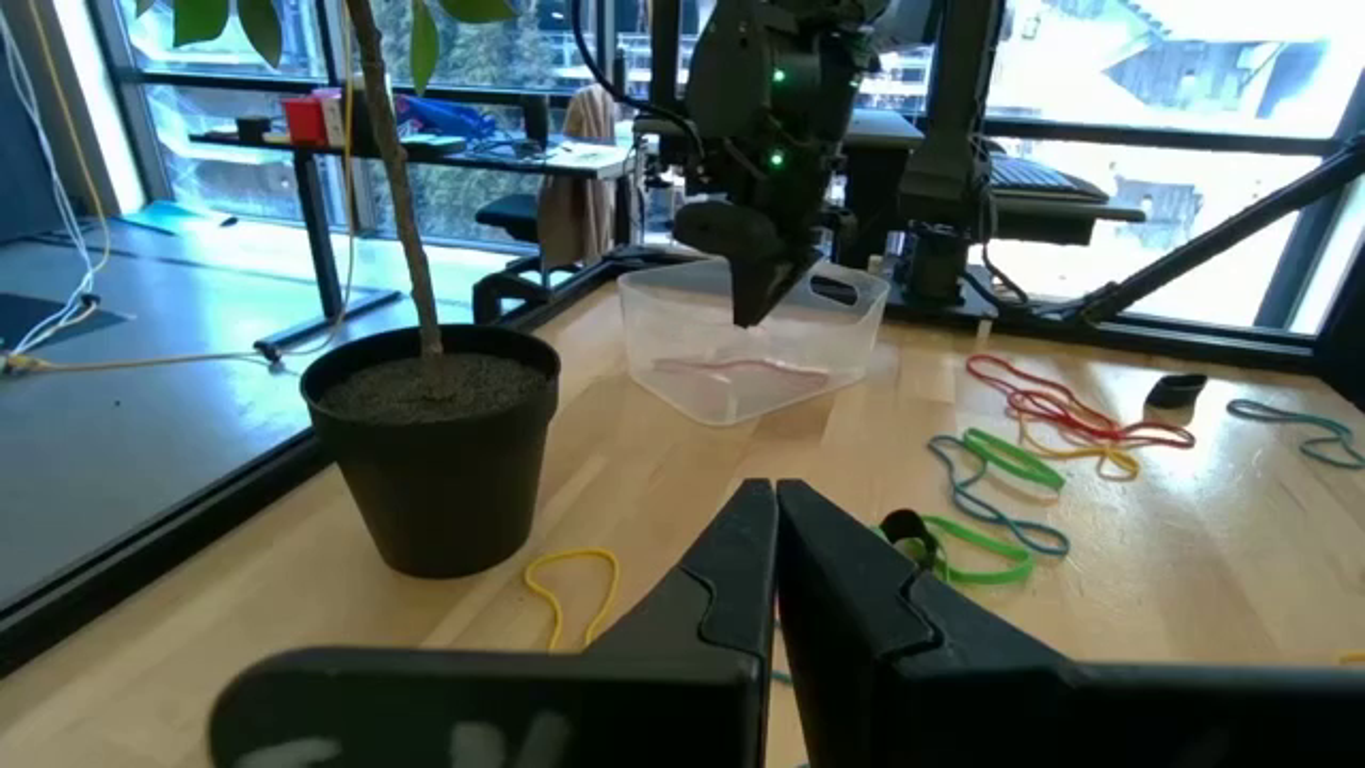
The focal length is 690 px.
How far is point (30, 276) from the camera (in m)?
3.340
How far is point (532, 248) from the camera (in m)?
3.772
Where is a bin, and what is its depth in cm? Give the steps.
Pixel: (745, 350)
Edge pixels: (623, 342), (875, 342)
Size in the image = 875 − 623 = 252 px
Actual size ≈ 20.5 cm
Distance = focal length × actual size ÷ size in the image = 690 × 20.5 ÷ 252 = 56.1 cm
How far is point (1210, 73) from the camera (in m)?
2.540
